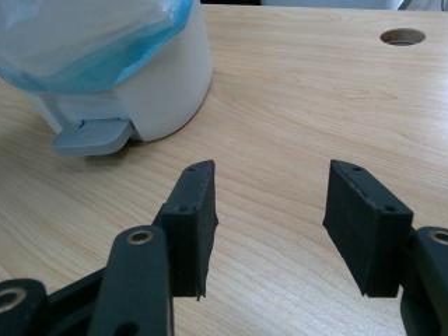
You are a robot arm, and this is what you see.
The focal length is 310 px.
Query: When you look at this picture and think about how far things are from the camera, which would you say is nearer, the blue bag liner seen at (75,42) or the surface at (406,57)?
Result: the blue bag liner seen at (75,42)
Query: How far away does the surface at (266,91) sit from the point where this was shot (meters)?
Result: 0.325 meters
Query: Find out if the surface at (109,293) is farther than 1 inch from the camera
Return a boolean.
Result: true
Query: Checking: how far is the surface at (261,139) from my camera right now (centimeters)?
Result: 27.0 centimeters
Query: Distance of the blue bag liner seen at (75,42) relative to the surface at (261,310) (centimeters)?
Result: 20.8 centimeters
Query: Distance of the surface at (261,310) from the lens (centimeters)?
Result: 16.6 centimeters
